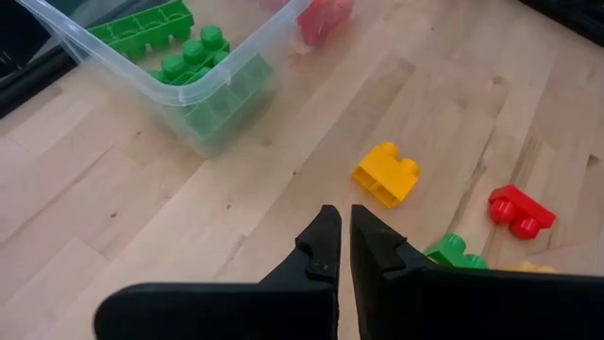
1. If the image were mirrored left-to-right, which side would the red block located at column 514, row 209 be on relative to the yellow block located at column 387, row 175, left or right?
left
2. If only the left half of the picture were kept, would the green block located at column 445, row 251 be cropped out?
yes
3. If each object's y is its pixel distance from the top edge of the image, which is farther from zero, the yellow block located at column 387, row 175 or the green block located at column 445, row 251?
the green block
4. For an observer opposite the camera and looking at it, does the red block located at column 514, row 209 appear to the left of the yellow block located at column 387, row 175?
yes
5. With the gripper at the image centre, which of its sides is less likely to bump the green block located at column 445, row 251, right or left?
left
